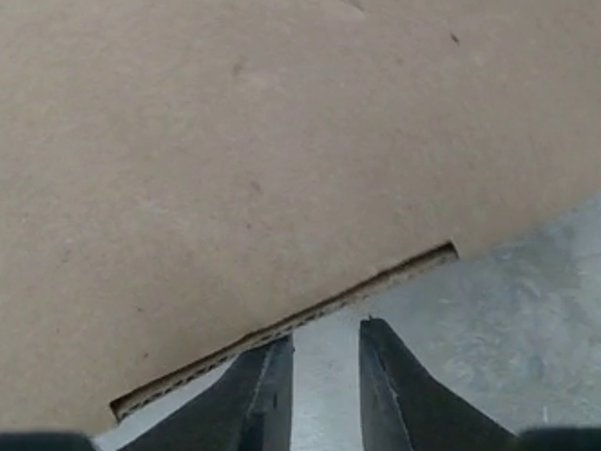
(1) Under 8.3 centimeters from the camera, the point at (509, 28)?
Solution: no
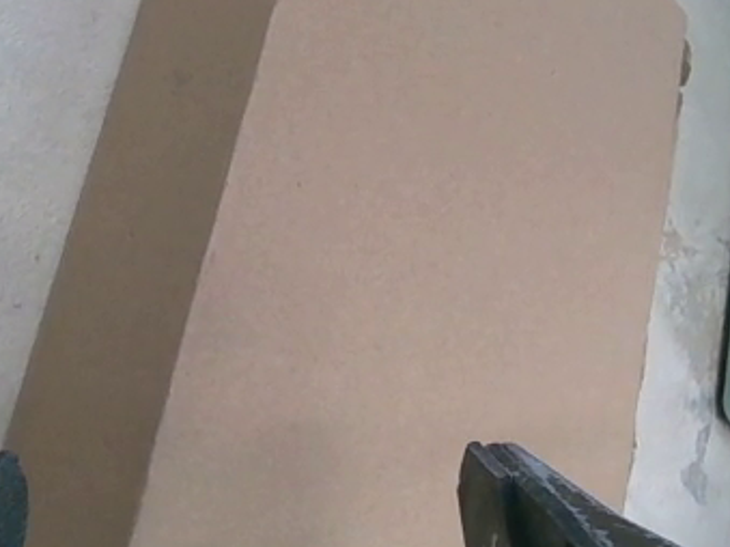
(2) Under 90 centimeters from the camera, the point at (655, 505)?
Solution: yes
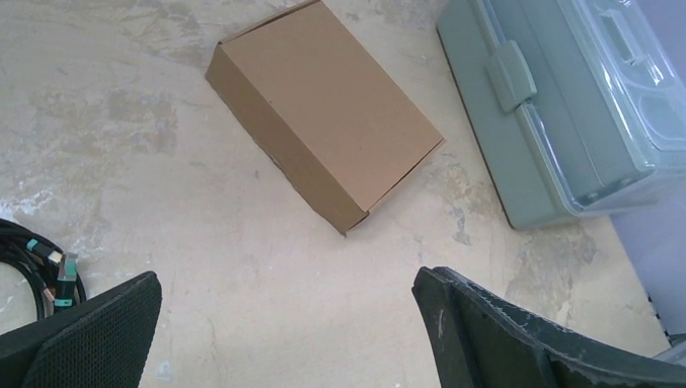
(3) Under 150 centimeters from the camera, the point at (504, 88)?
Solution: yes
